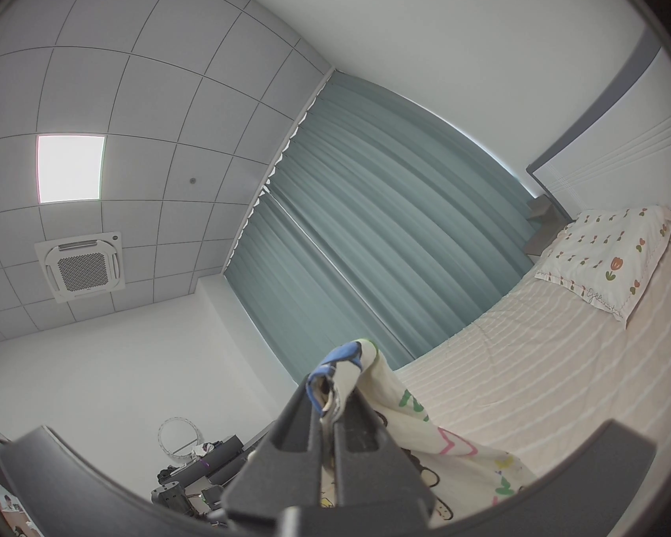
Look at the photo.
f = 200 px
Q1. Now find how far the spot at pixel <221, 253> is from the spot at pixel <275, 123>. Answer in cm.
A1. 199.3 cm

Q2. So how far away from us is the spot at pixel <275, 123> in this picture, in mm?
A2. 1848 mm

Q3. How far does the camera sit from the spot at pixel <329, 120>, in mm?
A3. 1831 mm

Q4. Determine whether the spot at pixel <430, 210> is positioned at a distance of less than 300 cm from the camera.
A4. yes

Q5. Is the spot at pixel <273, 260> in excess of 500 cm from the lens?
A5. no

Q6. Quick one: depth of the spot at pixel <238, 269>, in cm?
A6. 297.8 cm

